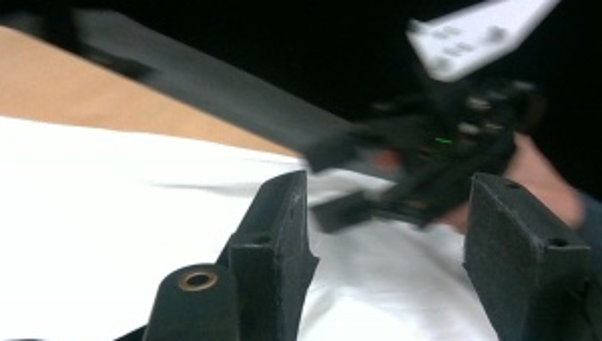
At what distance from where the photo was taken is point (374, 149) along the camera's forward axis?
1.003 feet

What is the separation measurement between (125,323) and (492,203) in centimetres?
26.0

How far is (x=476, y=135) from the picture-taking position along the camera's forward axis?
260 millimetres

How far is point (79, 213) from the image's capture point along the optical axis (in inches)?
13.30

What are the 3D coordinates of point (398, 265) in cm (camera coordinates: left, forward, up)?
(-8.1, 35.0, -7.9)

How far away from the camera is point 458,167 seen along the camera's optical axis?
258 millimetres

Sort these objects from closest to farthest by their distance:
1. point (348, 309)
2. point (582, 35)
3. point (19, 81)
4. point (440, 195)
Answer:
point (440, 195) → point (348, 309) → point (19, 81) → point (582, 35)

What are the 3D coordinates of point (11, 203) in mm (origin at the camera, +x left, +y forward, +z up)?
(206, 334, -25)

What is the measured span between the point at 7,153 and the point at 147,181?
0.107 metres

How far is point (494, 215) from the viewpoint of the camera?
0.281 feet

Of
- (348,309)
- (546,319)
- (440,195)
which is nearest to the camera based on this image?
(546,319)

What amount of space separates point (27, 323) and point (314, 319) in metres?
0.174

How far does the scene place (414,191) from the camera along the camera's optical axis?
26.1 centimetres

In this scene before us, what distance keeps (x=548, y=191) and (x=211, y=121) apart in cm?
31.8

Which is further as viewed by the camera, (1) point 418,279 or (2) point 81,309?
(1) point 418,279

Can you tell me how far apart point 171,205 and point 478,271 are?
0.303 metres

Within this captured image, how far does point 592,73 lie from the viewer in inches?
33.63

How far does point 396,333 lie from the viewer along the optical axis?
30.4 centimetres

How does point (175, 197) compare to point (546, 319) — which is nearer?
point (546, 319)

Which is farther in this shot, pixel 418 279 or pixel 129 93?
pixel 129 93

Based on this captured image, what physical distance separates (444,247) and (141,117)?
1.014 ft

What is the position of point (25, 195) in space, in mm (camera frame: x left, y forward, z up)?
(201, 342, -19)

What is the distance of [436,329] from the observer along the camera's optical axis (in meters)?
0.313
